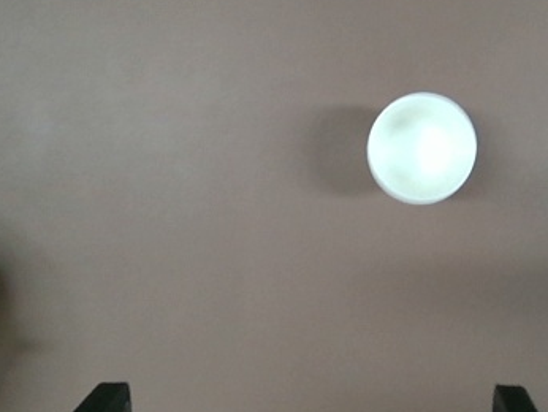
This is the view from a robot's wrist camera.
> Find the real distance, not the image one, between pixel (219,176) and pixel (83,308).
Straight line: 0.162 m.
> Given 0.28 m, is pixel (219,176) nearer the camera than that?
No.
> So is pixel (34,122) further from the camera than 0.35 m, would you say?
Yes.
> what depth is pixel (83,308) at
It's roughly 0.547 m from the lens.
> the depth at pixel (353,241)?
Approximately 0.520 m.
